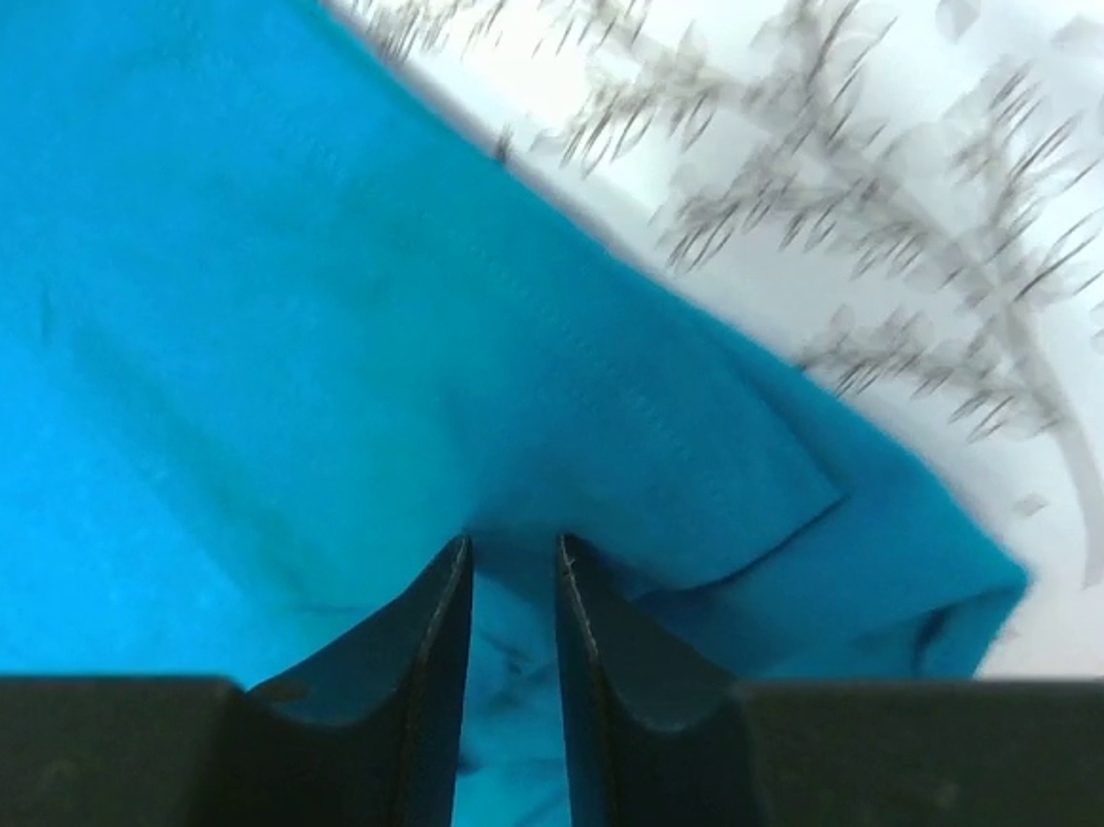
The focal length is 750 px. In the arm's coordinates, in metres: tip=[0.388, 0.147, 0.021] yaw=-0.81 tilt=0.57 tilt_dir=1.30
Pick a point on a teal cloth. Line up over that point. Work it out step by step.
Teal cloth: pixel (255, 342)
Going straight down, the gripper lands at: (521, 537)
Error right in the image ≈ -0.058 m
Error up in the image ≈ 0.037 m
Image right, in the arm's axes = (cos(yaw), sin(yaw)) = (cos(-0.81), sin(-0.81)) = (0.689, -0.724)
Image up, in the arm's axes = (-sin(yaw), cos(yaw)) = (0.724, 0.689)
Move = error right × image right + error up × image up = -0.058 × (0.689, -0.724) + 0.037 × (0.724, 0.689) = (-0.013, 0.067) m
Goal = tip + move = (0.388, 0.147) + (-0.013, 0.067) = (0.375, 0.214) m
Distance to move = √((-0.013)² + 0.067²) = 0.068 m
Lined up already (within 0.02 m)? 0.068 ≥ 0.02, so no
